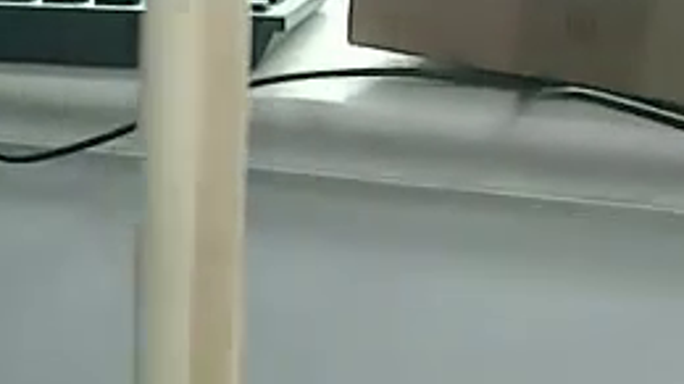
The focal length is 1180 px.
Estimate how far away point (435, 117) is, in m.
0.421
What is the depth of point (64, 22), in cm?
47.1
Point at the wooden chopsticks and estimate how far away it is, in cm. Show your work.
Location: (190, 193)
Edges: (140, 348), (240, 351)
Apparent span = sqrt((240 - 140)^2 + (351 - 348)^2) = 100 px
Actual span: about 1.0 cm
Distance from the camera = focal length * actual span / apparent span = 1180 * 1.0 / 100 = 11.8 cm
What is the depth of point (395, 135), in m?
0.427
